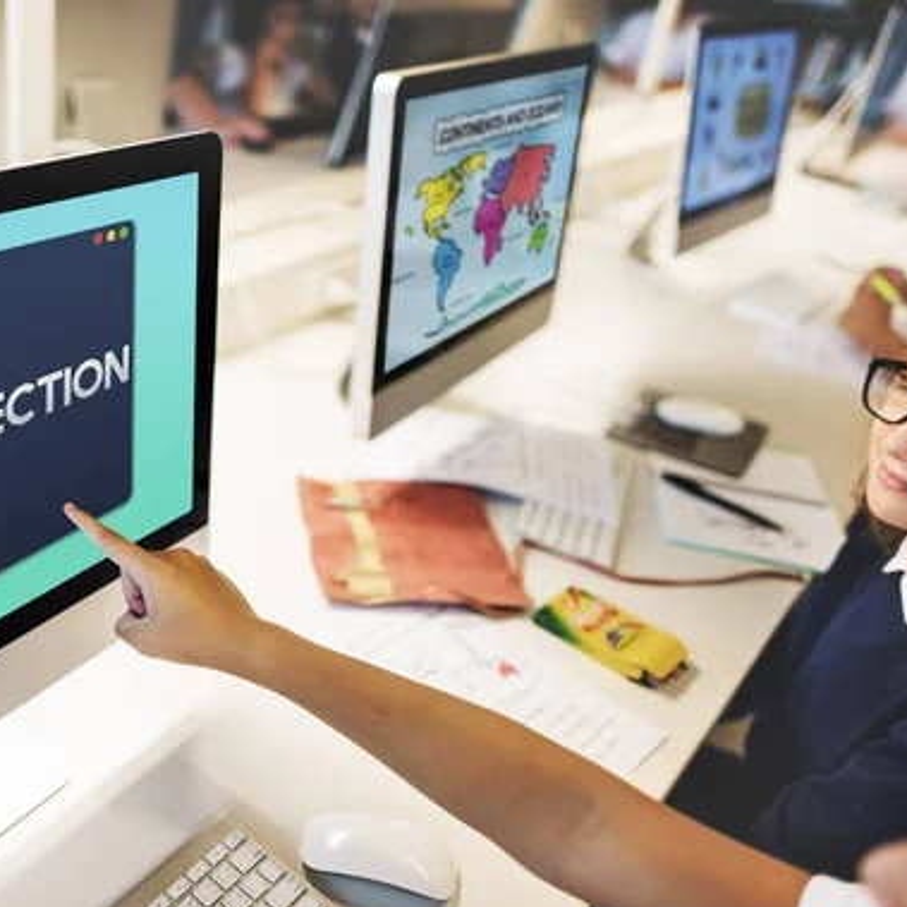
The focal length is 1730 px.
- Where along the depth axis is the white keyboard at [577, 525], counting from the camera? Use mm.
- 1810 millimeters
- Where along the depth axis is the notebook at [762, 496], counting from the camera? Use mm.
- 1922 millimeters
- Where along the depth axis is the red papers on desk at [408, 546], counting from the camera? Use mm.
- 1732 millimeters
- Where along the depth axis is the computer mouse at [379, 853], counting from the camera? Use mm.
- 1352 millimeters
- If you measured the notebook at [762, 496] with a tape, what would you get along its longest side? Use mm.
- 204 millimeters
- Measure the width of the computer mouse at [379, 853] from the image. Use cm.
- 5.1 centimeters
